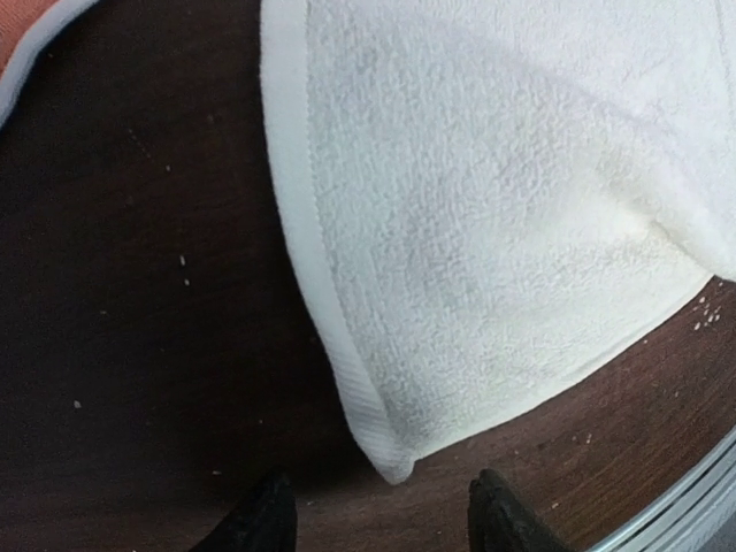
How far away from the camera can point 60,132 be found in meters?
0.078

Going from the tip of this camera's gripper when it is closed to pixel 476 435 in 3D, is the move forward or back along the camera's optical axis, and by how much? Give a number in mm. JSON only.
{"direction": "forward", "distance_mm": 29}

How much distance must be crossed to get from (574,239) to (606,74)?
0.222ft

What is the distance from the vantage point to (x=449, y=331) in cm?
10.9

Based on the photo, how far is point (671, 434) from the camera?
0.508ft

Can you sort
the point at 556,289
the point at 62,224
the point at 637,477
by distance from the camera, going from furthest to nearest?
the point at 637,477, the point at 556,289, the point at 62,224

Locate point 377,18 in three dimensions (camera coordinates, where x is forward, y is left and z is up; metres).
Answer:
(0.092, 0.000, 0.076)

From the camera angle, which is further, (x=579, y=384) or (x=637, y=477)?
(x=637, y=477)

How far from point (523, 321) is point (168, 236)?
106 mm

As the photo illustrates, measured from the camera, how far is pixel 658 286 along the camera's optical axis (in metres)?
0.128

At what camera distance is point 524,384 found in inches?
4.64

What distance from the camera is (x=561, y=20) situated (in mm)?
107

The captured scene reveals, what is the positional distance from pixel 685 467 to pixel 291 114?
0.273 metres

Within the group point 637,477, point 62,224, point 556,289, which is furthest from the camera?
point 637,477

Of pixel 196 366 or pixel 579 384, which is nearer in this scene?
pixel 196 366

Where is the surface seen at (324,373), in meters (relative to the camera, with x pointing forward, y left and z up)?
(0.106, 0.015, -0.024)

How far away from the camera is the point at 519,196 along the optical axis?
0.107 m

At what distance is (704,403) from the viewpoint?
0.527ft

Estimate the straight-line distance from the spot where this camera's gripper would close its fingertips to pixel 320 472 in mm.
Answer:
26

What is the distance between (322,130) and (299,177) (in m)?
0.014

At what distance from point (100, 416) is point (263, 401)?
5.3cm

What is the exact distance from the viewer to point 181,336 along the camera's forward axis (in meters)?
0.095

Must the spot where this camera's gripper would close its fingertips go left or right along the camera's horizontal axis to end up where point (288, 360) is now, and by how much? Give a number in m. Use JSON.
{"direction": "left", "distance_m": 0.026}

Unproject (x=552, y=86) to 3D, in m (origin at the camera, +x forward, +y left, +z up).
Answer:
(0.107, -0.057, 0.066)

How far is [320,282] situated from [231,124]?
1.91 inches

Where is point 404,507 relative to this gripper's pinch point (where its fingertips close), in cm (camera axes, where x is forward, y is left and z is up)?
(2.7, -0.8, -2.4)

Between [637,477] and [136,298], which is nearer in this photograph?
[136,298]
